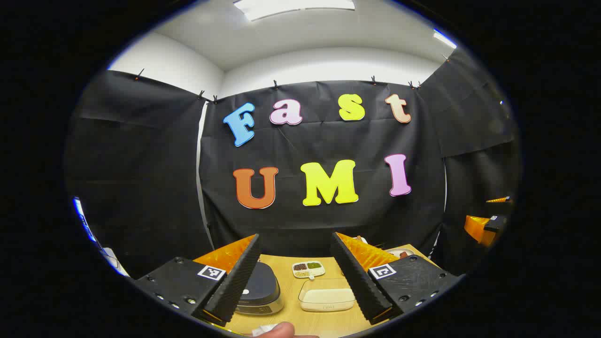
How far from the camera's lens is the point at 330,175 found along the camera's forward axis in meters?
0.86

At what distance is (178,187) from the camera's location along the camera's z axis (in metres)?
0.77

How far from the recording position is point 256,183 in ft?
3.07

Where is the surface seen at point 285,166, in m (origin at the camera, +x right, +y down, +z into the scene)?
(-0.084, -0.014, 0.932)

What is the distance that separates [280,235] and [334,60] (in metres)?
1.69

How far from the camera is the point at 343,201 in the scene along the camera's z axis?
0.81m

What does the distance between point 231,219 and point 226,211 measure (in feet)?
0.25

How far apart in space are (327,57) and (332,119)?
0.89 m

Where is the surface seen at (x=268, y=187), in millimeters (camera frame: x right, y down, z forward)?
(-187, 129, 915)

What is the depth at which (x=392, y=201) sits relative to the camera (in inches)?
29.52

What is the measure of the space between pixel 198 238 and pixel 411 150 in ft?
5.31

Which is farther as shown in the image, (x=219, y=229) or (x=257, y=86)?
(x=257, y=86)

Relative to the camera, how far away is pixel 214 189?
96.7 cm

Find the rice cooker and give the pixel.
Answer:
[260,291]

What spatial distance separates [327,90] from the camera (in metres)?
0.96

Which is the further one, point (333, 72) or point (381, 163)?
point (333, 72)

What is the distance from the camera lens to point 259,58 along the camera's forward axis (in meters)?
1.41

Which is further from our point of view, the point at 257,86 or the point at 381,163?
the point at 257,86
